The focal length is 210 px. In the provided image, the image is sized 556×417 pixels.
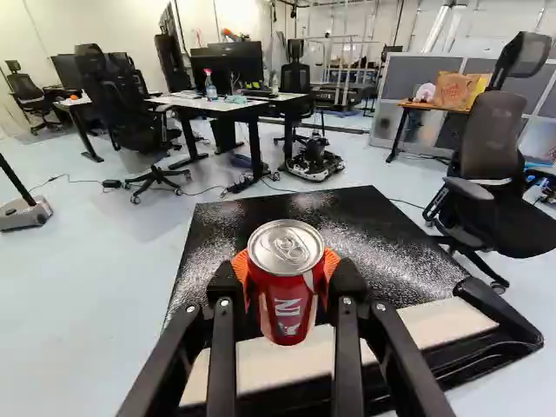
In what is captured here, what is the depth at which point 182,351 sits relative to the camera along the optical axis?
0.102 metres

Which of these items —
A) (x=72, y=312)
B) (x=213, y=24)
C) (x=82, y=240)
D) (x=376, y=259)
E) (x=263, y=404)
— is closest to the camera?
(x=263, y=404)

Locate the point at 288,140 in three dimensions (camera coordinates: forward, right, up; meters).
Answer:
(2.529, 0.037, 0.941)

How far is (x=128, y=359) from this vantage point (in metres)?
0.922

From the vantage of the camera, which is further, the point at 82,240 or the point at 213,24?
the point at 213,24

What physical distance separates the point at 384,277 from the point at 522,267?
1788 millimetres

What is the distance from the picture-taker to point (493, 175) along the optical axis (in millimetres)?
1155

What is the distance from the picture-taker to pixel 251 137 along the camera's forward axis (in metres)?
2.066

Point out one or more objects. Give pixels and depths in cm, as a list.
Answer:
- red drink can [285, 304]: 15.2 cm

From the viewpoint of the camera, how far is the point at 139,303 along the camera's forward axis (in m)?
1.148

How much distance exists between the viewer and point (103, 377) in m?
0.861

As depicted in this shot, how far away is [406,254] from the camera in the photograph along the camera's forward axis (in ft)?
1.206

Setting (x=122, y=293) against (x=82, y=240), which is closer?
(x=122, y=293)

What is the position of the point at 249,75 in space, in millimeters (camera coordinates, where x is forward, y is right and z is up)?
(2003, -350, 1384)

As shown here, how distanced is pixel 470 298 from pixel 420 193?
7.296 ft

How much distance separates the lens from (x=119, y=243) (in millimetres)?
1541

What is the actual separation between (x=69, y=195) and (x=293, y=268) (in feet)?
9.958

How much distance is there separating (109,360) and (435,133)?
3.899 m
